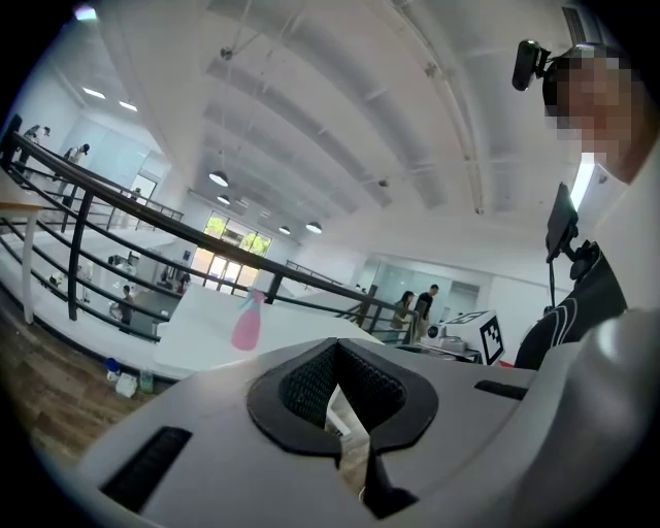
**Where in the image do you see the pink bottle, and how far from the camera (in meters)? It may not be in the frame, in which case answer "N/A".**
(248, 321), 0.46 m

